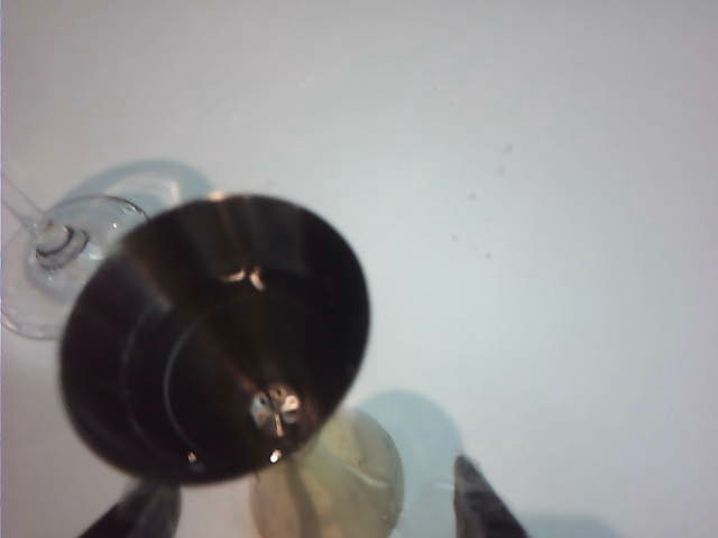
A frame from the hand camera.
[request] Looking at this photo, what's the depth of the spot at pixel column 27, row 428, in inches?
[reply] About 8 in
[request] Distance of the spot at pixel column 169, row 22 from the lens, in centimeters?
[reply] About 33 cm
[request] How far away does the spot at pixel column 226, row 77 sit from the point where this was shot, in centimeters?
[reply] About 29 cm
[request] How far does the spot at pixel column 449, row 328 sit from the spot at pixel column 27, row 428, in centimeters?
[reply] About 17 cm
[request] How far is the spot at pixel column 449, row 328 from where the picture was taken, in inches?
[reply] About 8 in
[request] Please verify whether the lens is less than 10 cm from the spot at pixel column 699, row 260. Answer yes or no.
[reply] No
